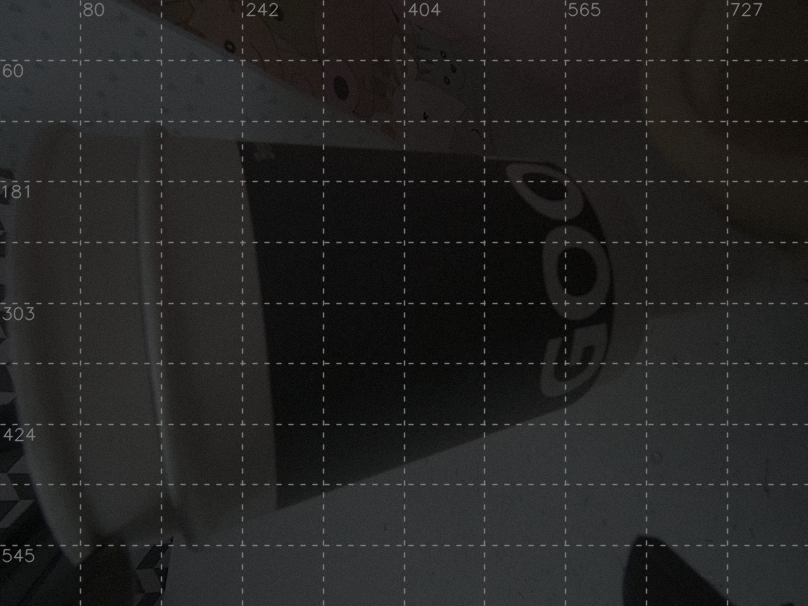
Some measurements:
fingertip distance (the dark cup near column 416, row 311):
5 cm
